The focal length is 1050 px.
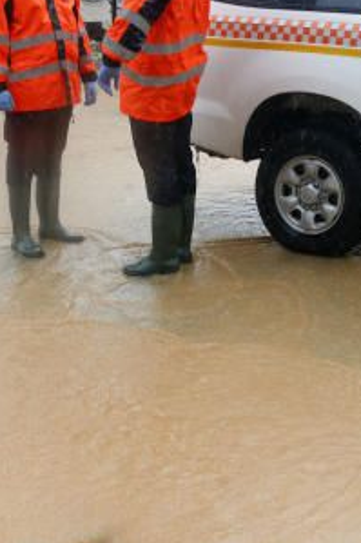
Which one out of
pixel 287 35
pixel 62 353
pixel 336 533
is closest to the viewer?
pixel 336 533

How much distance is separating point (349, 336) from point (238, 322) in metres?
0.58

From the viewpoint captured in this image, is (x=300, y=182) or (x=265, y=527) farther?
(x=300, y=182)

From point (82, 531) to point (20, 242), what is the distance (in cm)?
325

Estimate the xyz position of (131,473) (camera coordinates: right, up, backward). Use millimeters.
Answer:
(-186, -765, -3975)

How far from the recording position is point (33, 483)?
3.89 meters

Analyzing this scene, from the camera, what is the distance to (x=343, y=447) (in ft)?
13.6

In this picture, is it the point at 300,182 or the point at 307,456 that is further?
the point at 300,182

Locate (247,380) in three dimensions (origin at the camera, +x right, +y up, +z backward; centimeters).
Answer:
(30, -49, -475)

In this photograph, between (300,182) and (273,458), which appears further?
(300,182)

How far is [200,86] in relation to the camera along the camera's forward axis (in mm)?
6472

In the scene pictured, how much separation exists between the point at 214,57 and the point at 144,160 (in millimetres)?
895

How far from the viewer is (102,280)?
6.10 meters

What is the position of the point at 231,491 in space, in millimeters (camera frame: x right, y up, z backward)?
(186, -803, -3811)

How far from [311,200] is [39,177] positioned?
1732 mm

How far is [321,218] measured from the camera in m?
6.33

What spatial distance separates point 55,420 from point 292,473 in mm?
1066

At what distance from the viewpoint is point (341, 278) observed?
20.1 ft

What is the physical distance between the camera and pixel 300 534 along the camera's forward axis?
3508 millimetres

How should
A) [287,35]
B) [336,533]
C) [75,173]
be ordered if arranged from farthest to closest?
[75,173]
[287,35]
[336,533]

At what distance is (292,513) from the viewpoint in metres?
3.65

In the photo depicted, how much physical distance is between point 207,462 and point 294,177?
2688 mm

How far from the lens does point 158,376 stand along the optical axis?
481cm
